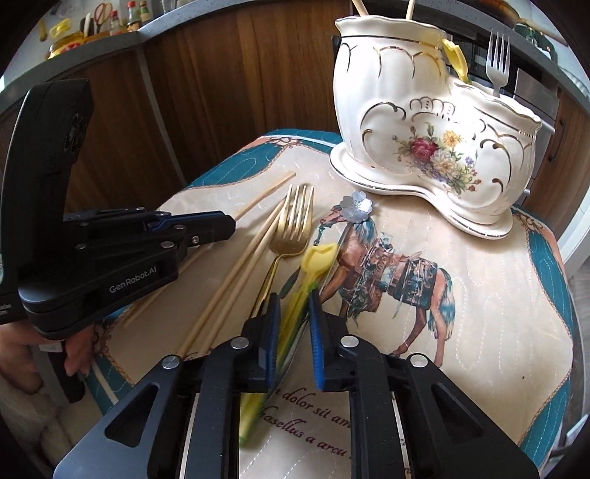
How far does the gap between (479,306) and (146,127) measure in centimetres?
65.0

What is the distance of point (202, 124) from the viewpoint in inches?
17.89

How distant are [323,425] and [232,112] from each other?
1.750 feet

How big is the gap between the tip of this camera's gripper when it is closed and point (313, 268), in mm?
28

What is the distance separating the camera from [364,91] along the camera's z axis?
117 mm

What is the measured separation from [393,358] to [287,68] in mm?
471

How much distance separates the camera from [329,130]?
1.440 feet

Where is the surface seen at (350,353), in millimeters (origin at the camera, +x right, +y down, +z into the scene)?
(19, 38, 71)

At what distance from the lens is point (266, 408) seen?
9.4cm

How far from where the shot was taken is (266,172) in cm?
22.7

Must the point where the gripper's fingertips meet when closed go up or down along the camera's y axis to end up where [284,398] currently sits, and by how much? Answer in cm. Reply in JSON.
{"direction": "down", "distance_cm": 4.3}

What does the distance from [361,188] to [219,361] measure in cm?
16.2

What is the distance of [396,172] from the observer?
6.25 inches

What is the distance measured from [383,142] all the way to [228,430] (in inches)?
6.76

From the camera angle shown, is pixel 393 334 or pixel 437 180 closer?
pixel 393 334

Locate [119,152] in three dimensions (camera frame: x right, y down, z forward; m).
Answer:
(-0.375, -0.194, 0.349)

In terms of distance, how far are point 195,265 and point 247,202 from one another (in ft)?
0.242

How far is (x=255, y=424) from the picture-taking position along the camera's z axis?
87 mm

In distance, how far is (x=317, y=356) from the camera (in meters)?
0.073

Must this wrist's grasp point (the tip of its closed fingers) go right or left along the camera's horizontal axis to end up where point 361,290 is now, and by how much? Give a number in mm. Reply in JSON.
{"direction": "right", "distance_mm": 40}

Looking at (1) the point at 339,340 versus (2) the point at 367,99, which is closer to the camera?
(1) the point at 339,340

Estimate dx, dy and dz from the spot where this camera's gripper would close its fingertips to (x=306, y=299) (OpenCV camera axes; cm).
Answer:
(0.6, -0.4, 0.0)

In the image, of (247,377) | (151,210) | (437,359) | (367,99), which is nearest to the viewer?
(247,377)

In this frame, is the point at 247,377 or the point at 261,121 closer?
the point at 247,377

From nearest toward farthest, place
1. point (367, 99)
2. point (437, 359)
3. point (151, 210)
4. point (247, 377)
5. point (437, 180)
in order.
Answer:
point (247, 377) < point (437, 359) < point (367, 99) < point (437, 180) < point (151, 210)

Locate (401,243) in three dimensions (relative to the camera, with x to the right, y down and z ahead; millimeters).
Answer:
(78, 0, 154)

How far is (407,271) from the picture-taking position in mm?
140
